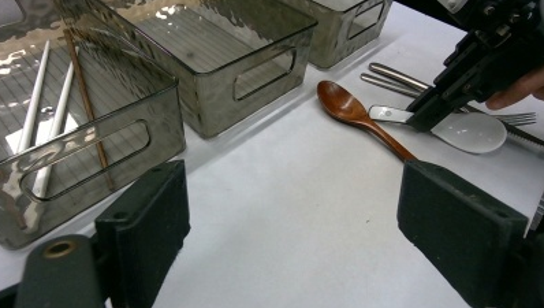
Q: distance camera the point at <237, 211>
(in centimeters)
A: It's roughly 24.3 centimeters from the lens.
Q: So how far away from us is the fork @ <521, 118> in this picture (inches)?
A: The depth is 13.9 inches.
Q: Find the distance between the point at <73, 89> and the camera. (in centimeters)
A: Close to 31.1 centimeters.
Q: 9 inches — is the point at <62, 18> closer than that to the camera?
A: No.
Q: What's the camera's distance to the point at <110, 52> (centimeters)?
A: Roughly 29.8 centimeters.
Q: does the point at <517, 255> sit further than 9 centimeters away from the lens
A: No.
